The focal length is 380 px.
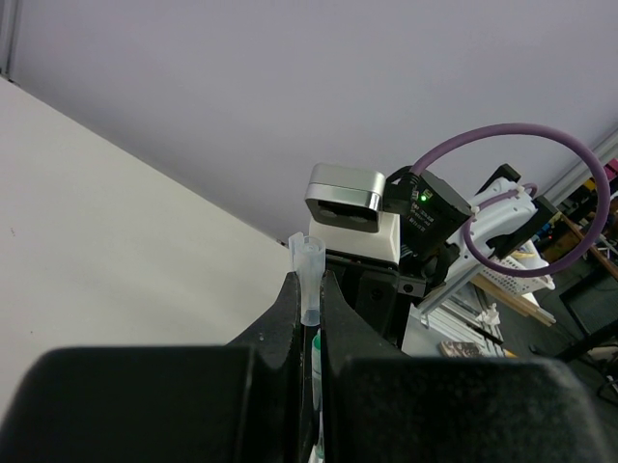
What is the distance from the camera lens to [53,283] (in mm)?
468

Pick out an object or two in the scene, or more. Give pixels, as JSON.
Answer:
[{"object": "clear cap", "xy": [309, 270]}]

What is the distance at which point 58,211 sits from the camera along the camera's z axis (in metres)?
0.549

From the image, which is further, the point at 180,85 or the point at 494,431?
the point at 180,85

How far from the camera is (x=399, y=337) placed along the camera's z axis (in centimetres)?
25.1

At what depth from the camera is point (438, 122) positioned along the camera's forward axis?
691 mm

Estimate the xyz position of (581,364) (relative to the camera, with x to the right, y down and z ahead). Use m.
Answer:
(2.604, 1.278, 3.645)

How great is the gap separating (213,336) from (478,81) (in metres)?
0.601

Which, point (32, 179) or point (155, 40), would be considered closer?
point (32, 179)

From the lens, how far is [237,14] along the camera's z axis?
640 millimetres

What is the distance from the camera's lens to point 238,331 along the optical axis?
0.574 m

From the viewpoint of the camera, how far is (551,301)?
4325 millimetres

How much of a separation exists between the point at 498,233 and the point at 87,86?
78.4 centimetres

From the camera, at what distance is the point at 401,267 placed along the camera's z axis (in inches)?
12.12

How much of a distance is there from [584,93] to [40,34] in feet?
3.215

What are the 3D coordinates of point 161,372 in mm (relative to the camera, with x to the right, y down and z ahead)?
(-14, 13, 34)

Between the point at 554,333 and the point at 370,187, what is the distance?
446.5 cm

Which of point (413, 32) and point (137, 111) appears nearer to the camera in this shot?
point (413, 32)
